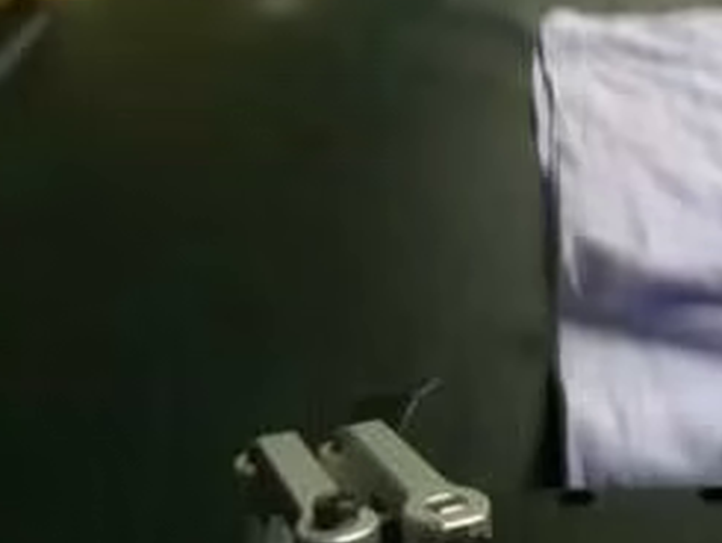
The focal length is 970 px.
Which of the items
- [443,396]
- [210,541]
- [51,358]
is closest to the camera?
[210,541]

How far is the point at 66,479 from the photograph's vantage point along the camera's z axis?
0.275 m

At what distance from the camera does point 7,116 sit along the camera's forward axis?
45.8 cm

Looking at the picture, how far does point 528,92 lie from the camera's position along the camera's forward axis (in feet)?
1.366

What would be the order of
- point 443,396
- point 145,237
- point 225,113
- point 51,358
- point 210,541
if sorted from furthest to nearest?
point 225,113, point 145,237, point 51,358, point 443,396, point 210,541

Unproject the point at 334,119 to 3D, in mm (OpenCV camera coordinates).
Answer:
(-10, -64, 420)

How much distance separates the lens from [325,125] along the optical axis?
16.36 inches

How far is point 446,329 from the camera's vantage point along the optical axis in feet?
0.977

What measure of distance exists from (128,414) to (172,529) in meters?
0.046

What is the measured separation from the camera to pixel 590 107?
391 mm

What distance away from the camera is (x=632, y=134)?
369mm

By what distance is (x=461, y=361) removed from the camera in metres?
0.286

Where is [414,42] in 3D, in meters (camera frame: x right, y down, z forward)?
(0.026, -0.112, 0.474)

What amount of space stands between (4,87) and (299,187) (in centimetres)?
18.0

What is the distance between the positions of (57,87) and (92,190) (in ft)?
0.339

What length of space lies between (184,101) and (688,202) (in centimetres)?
23.2

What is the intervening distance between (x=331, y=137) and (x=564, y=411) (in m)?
0.187

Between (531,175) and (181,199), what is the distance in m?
0.130

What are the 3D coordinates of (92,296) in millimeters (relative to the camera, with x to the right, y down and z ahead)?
(-83, 7, 339)

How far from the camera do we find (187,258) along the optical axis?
0.349 metres

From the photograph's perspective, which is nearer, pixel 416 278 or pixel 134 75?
pixel 416 278

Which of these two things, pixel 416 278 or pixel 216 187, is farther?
pixel 216 187

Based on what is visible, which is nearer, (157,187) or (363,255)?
(363,255)
